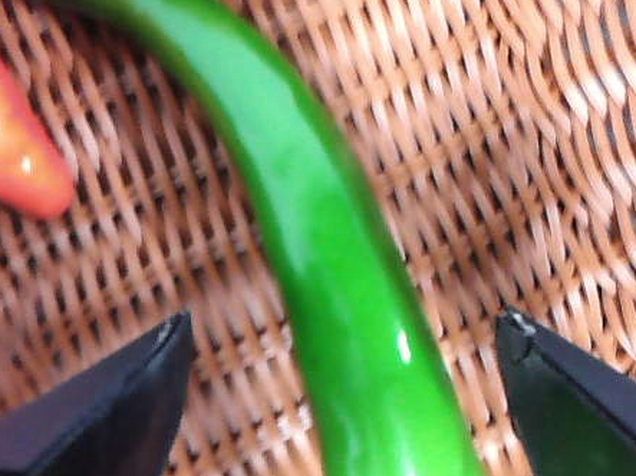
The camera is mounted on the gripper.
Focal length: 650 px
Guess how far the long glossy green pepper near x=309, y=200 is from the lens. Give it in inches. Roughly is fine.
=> 5 inches
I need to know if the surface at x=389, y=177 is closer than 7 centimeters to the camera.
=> No
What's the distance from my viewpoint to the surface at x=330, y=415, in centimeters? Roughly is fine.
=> 12 centimeters
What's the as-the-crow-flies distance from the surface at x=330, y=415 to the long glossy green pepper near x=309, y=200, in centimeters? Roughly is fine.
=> 4 centimeters
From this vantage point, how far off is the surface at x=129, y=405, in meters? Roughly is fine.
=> 0.09 meters
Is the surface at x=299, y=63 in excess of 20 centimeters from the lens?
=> No
